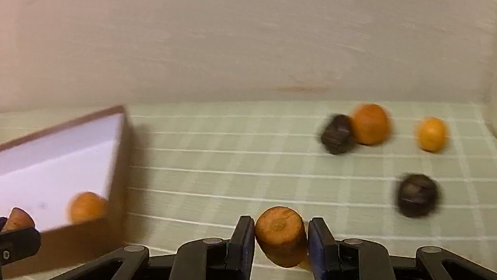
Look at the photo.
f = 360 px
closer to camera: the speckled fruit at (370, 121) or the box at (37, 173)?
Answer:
speckled fruit
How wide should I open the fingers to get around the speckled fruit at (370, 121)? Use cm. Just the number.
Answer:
4.0
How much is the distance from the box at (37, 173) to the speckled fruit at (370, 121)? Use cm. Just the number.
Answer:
42.1
